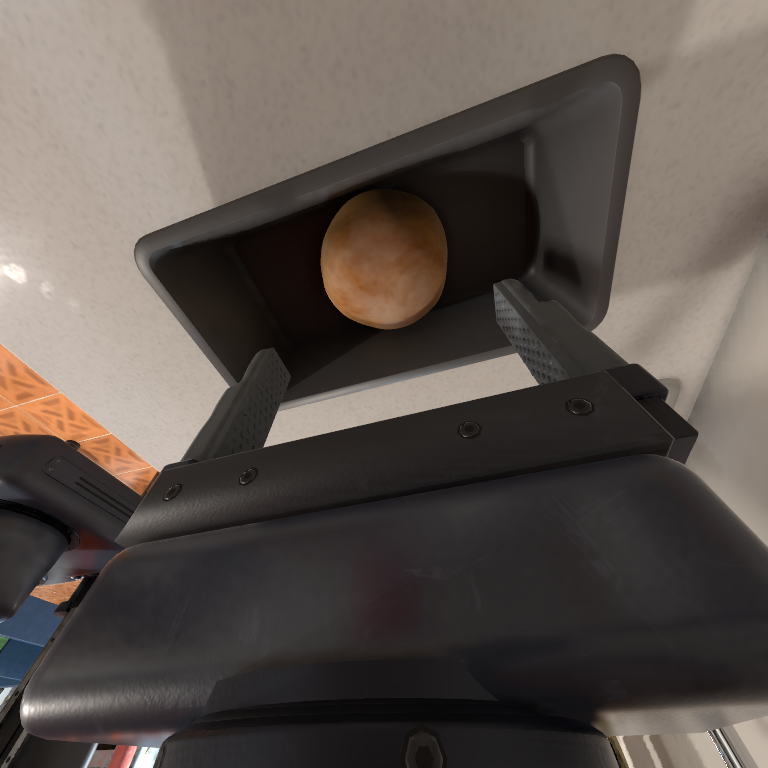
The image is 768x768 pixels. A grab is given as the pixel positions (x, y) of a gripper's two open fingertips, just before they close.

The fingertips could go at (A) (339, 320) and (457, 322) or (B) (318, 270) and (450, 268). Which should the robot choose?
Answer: B

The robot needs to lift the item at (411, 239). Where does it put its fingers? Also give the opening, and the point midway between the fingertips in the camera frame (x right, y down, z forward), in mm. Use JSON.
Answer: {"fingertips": [[317, 261], [452, 260]], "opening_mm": 90, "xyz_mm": [0, -82, 204]}

